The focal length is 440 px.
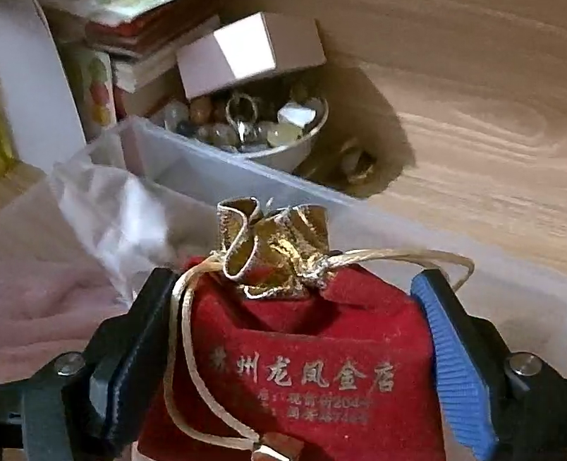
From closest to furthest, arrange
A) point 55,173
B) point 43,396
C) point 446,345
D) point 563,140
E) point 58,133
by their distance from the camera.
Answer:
point 43,396 → point 446,345 → point 55,173 → point 563,140 → point 58,133

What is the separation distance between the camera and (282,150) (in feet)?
0.826

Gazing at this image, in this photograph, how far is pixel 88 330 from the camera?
154 mm

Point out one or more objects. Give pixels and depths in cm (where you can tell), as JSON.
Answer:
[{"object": "clear plastic bin", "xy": [187, 152]}, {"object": "red velvet pouch", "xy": [300, 378], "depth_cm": 9.3}, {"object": "white box", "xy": [250, 53], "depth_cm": 23.3}]

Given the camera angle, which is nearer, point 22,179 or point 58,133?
point 58,133

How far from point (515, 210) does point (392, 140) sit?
0.107 meters

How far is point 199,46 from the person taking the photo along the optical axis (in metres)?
0.248

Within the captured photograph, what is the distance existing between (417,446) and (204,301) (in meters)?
0.061

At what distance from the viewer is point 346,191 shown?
301 millimetres

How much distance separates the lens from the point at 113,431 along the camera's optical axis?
6.9 cm

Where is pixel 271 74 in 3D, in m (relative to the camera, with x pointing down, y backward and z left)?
(-0.093, -0.250, 0.008)

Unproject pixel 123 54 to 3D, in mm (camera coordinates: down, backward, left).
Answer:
(-107, -244, 102)

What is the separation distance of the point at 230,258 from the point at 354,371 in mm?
41

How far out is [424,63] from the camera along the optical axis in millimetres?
261

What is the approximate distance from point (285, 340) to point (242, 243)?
0.028m

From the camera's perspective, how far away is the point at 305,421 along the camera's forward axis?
0.299 feet

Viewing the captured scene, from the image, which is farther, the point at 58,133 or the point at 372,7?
the point at 58,133

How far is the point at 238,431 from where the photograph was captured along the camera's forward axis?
93 mm
